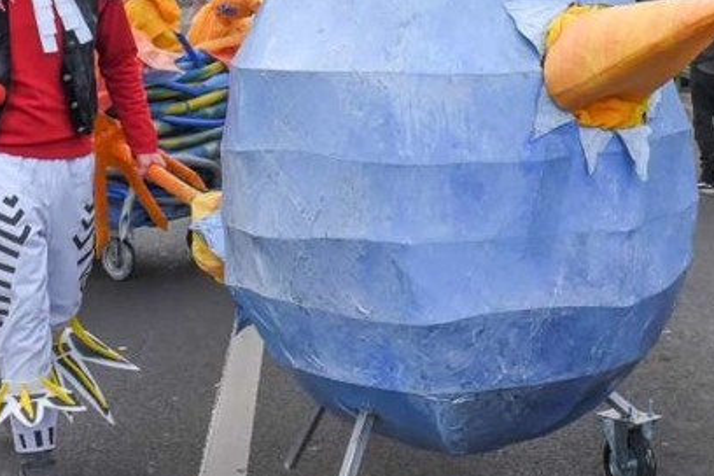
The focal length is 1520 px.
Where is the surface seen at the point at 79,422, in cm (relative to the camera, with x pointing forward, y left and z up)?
(549, 97, -64)

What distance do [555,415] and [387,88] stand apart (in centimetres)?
92

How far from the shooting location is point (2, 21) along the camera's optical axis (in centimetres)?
459

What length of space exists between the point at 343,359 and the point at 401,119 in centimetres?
61

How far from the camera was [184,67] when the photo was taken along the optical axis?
7.52m

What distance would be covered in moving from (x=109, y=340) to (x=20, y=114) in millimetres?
2162

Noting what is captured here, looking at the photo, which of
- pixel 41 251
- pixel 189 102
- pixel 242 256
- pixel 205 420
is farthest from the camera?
pixel 189 102

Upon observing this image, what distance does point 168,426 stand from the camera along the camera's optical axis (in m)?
5.37

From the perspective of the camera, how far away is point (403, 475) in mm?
4735

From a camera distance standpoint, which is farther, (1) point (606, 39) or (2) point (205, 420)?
(2) point (205, 420)

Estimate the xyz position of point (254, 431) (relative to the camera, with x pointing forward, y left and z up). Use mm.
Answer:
(5245, 343, -653)

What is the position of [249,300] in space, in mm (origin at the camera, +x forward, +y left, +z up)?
(3892, 269, -156)

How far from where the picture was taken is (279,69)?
3.66 metres

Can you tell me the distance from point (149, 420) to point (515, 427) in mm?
2091

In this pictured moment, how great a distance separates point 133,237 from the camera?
8762mm

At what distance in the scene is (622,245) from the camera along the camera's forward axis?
349 centimetres

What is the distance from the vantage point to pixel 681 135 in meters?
3.73

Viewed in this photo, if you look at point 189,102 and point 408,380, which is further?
point 189,102

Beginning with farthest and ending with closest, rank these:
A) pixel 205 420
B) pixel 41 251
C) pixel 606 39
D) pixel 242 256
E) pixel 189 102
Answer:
pixel 189 102 → pixel 205 420 → pixel 41 251 → pixel 242 256 → pixel 606 39

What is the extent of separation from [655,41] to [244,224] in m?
1.18

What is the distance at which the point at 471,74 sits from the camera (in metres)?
3.37

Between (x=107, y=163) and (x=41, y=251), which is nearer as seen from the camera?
(x=41, y=251)

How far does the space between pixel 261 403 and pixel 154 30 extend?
2689mm
